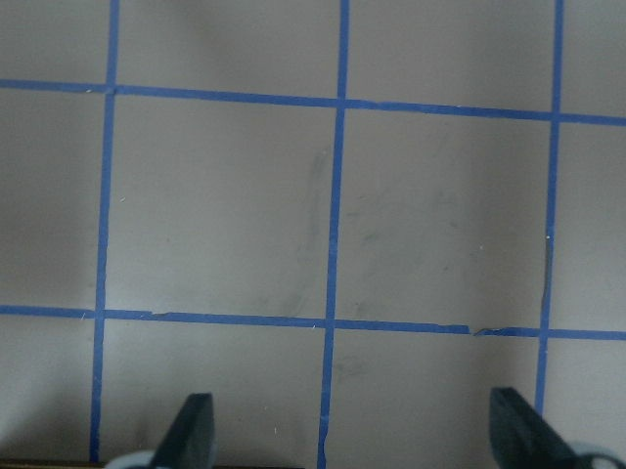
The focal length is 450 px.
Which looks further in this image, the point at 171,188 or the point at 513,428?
the point at 171,188

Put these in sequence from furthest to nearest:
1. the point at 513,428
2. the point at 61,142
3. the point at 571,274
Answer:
the point at 571,274 > the point at 61,142 > the point at 513,428

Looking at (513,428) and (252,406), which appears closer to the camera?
(513,428)

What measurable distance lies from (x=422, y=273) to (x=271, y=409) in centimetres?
22.2

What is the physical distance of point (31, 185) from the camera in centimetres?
47.4

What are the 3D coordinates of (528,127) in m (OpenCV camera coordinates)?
(0.232, -0.115, 0.499)

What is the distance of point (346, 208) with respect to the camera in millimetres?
491

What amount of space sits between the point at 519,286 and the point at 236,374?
327 millimetres

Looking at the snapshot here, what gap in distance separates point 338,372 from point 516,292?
8.53 inches

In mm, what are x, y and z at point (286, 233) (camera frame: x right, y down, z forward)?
(-35, 2, 489)

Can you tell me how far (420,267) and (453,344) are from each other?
94 millimetres

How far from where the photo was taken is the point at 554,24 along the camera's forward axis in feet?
1.63

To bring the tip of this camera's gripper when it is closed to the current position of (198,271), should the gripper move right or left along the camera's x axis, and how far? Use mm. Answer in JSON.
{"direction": "left", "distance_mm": 140}

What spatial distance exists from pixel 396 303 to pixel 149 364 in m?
0.28

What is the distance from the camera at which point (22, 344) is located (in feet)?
1.57

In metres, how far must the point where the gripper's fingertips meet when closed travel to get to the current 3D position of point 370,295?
0.34

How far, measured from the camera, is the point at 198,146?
0.48 m

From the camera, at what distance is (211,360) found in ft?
1.60

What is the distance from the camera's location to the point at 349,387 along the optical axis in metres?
0.50

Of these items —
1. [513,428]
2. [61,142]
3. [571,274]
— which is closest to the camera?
[513,428]

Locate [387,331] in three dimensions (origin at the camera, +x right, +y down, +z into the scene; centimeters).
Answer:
(7.6, 11.0, 49.6)

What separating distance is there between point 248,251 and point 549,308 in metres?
0.34

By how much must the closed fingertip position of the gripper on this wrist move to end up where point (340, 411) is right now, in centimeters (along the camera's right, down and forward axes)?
(1.3, 13.8, 33.6)

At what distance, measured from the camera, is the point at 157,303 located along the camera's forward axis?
484 mm

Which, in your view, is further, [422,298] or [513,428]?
[422,298]

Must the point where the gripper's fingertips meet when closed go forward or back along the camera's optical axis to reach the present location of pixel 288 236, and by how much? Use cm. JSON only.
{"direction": "forward", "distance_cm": 32.9}

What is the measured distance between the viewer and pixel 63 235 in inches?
18.79
